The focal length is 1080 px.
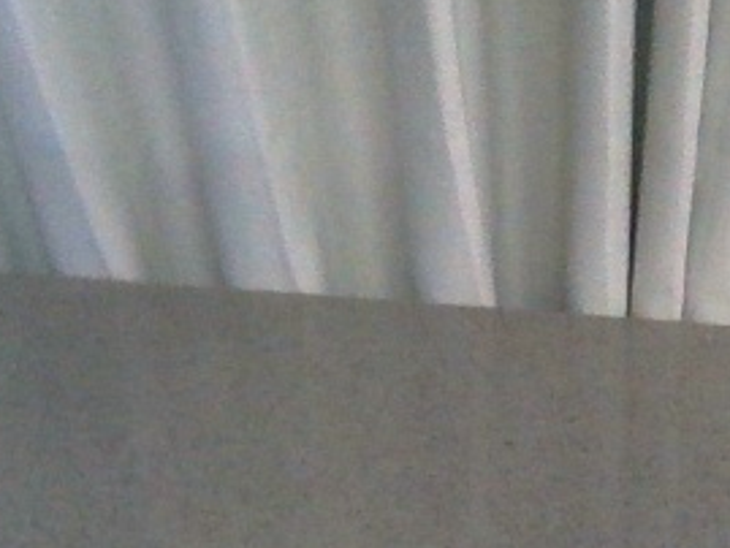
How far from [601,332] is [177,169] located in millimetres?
306

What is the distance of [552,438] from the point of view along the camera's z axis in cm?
56.1

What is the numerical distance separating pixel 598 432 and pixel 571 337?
11.1cm

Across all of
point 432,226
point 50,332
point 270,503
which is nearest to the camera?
point 270,503

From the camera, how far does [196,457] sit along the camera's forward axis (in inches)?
22.91

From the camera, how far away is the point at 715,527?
0.47m

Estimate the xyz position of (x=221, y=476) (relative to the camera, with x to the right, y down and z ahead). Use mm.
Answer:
(-73, 104, 563)

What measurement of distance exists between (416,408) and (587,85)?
0.662ft

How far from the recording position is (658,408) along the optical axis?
1.883 ft

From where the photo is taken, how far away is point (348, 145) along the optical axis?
0.71 m

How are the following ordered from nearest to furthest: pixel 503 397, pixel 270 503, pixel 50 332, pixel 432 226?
pixel 270 503 → pixel 503 397 → pixel 432 226 → pixel 50 332

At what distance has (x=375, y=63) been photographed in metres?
0.67

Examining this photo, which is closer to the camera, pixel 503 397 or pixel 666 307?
pixel 503 397

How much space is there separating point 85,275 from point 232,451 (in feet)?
0.93

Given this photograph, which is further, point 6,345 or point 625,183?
point 6,345

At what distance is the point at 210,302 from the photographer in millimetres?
760

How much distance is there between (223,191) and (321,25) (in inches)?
5.17

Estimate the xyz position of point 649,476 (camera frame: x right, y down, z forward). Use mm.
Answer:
(141, 100, 518)

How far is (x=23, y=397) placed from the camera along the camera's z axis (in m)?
0.66

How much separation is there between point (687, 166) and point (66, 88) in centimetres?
40.1

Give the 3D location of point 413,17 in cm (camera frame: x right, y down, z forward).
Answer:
(2.9, -14.1, 63.0)

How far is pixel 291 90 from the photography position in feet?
2.31

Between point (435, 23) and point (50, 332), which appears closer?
point (435, 23)
